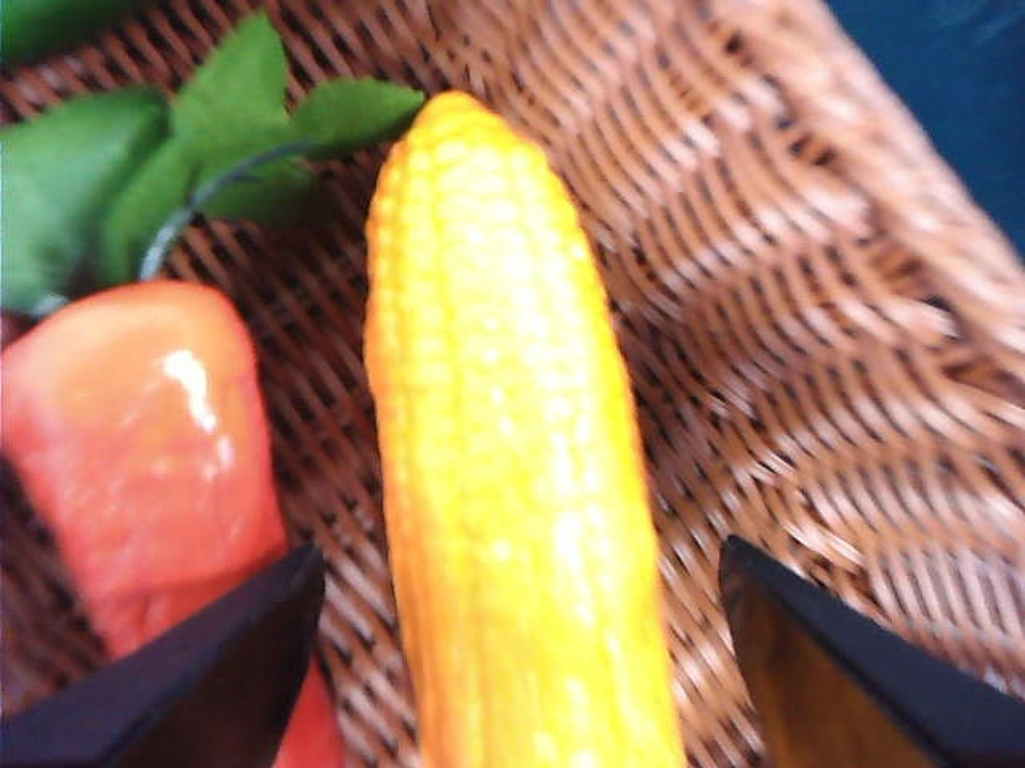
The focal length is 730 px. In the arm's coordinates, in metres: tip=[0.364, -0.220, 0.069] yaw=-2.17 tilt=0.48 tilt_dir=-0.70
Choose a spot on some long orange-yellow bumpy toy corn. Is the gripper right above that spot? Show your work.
Long orange-yellow bumpy toy corn: pixel (521, 535)
Going straight down, the gripper lands at: (530, 559)
Error right in the image ≈ -0.002 m
Error up in the image ≈ 0.005 m
Image right, in the arm's axes = (cos(yaw), sin(yaw)) = (cos(-2.17), sin(-2.17)) = (-0.564, -0.826)
Image up, in the arm's axes = (-sin(yaw), cos(yaw)) = (0.826, -0.564)
Move = error right · image right + error up · image up = -0.002 · (-0.564, -0.826) + 0.005 · (0.826, -0.564) = (0.005, -0.001) m
Goal = tip + move = (0.364, -0.220) + (0.005, -0.001) = (0.369, -0.221) m
Distance to move = √(0.005² + (-0.001)²) = 0.005 m
Lined up (within 0.02 m)? 0.005 < 0.02, so yes
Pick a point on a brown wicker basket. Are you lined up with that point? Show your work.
Brown wicker basket: pixel (817, 295)
Going straight down, the gripper lands at: (530, 559)
Error right in the image ≈ 0.052 m
Error up in the image ≈ 0.046 m
Image right, in the arm's axes = (cos(yaw), sin(yaw)) = (cos(-2.17), sin(-2.17)) = (-0.564, -0.826)
Image up, in the arm's axes = (-sin(yaw), cos(yaw)) = (0.826, -0.564)
Move = error right · image right + error up · image up = 0.052 · (-0.564, -0.826) + 0.046 · (0.826, -0.564) = (0.009, -0.069) m
Goal = tip + move = (0.364, -0.220) + (0.009, -0.069) = (0.373, -0.289) m
Distance to move = √(0.009² + (-0.069)²) = 0.070 m
Lined up (within 0.02 m)? 0.070 ≥ 0.02, so no
